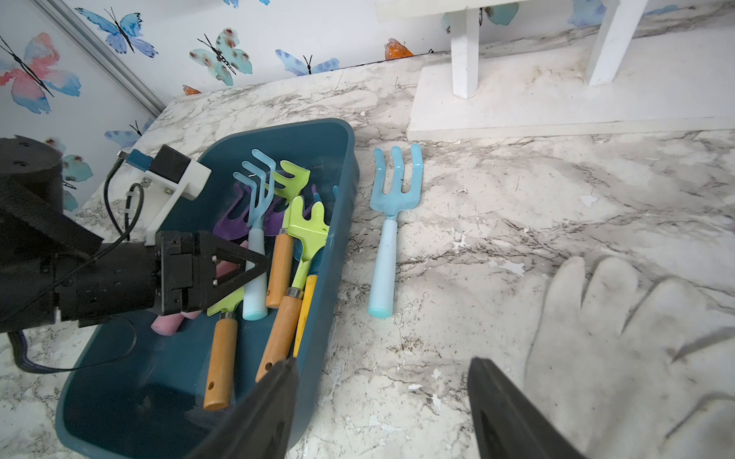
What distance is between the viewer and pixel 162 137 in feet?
2.03

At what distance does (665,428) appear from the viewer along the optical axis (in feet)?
0.57

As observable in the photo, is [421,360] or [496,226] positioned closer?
[421,360]

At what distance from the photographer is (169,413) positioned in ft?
0.92

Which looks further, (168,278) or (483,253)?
(483,253)

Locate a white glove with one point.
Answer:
(632, 351)

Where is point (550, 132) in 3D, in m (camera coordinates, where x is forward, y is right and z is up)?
(0.319, 0.224, 0.111)

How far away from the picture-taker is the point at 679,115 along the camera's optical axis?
271 mm

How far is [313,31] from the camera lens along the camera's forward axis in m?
0.52

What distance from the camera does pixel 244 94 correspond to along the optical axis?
2.005 ft

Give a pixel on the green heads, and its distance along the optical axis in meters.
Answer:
(299,182), 0.356 meters

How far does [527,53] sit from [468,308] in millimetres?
370

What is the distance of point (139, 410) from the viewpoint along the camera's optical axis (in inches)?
11.25

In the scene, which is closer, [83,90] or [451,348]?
[451,348]

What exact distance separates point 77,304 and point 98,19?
27.57 inches

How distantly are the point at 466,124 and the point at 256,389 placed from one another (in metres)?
0.36

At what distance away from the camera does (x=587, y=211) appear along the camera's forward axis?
0.870ft

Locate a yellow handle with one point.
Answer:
(303, 315)

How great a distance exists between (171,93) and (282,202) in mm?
583

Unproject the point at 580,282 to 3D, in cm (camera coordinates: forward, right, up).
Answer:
(23.1, 18.8, -4.4)
